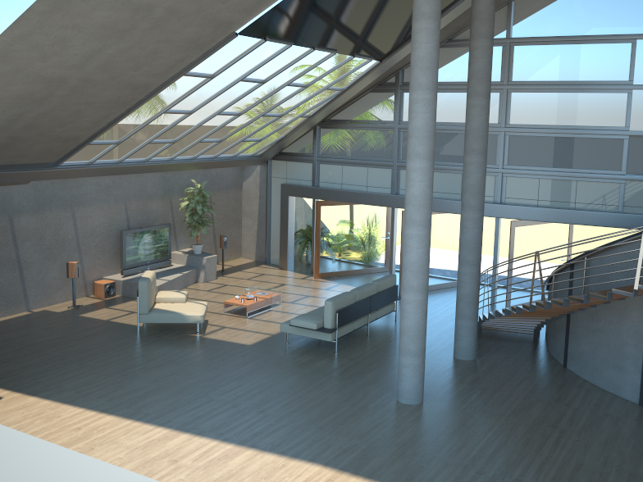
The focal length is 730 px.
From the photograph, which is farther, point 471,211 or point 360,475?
point 471,211

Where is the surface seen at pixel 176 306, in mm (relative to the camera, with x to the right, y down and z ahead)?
(-2711, 1219, 13673)

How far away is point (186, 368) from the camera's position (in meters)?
11.6

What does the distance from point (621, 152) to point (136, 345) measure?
1003cm

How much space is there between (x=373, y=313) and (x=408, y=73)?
19.5 feet

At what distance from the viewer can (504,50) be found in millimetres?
15242

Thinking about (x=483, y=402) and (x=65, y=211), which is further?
(x=65, y=211)

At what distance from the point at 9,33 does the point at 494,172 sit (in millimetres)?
10358

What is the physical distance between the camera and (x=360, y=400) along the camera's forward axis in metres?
10.5

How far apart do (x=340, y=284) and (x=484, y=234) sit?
10155 millimetres

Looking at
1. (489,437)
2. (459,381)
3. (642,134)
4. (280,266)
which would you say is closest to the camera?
(489,437)

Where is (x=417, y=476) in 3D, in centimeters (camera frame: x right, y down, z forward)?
(109, 266, 828)

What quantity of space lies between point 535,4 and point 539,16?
27cm

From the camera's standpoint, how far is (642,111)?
559 inches

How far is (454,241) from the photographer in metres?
17.6

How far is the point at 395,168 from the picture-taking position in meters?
17.0

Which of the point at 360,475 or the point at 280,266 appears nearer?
the point at 360,475

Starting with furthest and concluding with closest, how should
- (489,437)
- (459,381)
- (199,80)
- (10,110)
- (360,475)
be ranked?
(199,80) → (459,381) → (10,110) → (489,437) → (360,475)

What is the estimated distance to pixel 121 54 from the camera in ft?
33.5

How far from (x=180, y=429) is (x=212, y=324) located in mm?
4807

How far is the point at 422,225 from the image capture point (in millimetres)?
9948

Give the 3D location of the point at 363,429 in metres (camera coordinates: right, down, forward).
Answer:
(0.55, 2.44, 9.51)

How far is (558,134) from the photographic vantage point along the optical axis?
49.0ft
